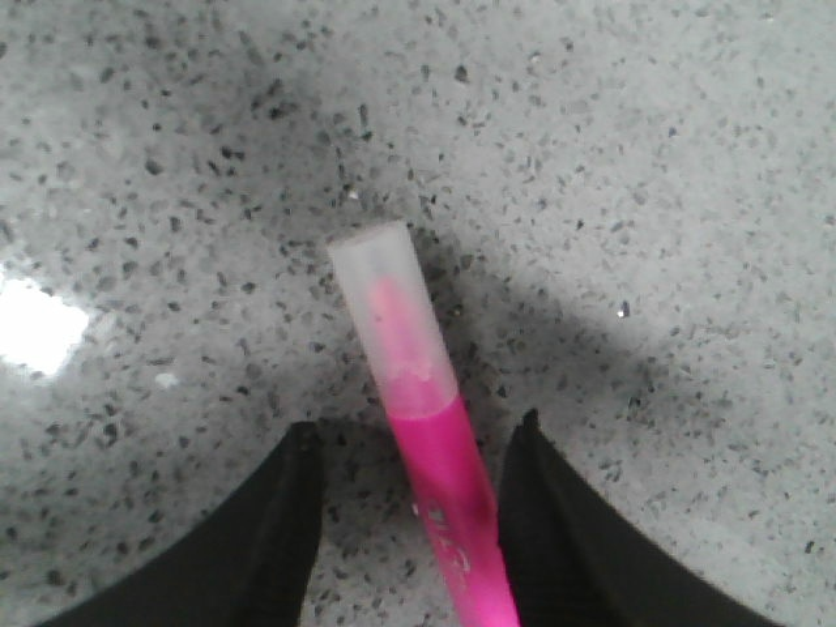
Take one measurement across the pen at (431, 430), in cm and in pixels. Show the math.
True span ≈ 1.5 cm
Edges: (398, 442), (470, 418)
Apparent span = sqrt((470 - 398)^2 + (442 - 418)^2) = 76 px
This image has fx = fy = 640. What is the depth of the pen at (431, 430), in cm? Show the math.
Distance = focal length * true span / apparent span = 640 * 1.5 / 76 = 12.6 cm
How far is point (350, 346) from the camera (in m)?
0.129
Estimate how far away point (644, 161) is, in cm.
14.4
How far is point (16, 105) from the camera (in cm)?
10.5
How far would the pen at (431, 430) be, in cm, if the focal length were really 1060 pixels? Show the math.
Distance = focal length * true span / apparent span = 1060 * 1.5 / 76 = 20.9 cm
